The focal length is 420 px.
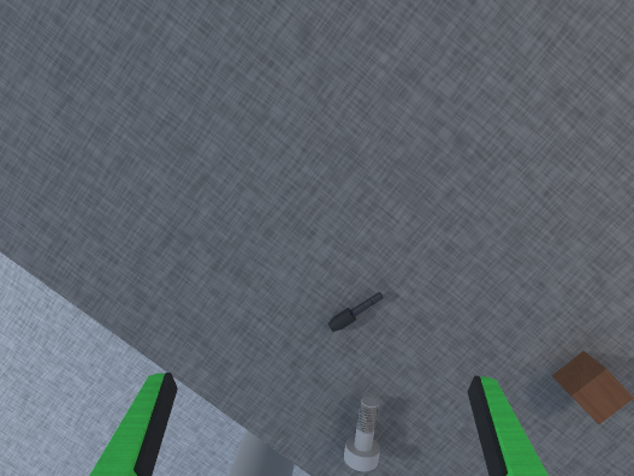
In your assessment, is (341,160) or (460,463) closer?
(341,160)

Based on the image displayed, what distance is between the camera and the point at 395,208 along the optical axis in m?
0.345

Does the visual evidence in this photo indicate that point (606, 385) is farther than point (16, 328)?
No

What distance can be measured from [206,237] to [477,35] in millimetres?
265

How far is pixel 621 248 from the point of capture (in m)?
0.334

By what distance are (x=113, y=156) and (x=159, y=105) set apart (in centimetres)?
5.8

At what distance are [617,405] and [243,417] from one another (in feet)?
1.024

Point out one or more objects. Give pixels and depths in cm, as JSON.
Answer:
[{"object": "bolt", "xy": [362, 444], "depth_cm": 35.5}, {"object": "plug", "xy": [350, 315], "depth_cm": 34.9}, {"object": "cube", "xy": [592, 387], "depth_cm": 31.9}]

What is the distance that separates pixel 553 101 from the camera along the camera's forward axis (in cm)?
32.2

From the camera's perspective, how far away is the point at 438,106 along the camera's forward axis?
1.082 ft

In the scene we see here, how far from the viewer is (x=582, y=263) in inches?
13.31

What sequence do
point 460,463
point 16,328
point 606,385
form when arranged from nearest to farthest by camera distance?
point 606,385
point 460,463
point 16,328

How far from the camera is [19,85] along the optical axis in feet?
1.169

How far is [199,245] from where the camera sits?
36.4 cm

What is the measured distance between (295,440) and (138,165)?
278 mm

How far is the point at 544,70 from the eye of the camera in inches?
12.56

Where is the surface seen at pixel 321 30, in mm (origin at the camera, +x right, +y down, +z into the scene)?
(4, -158, 329)

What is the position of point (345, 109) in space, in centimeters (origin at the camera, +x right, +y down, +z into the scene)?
(2.3, -10.0, 33.6)
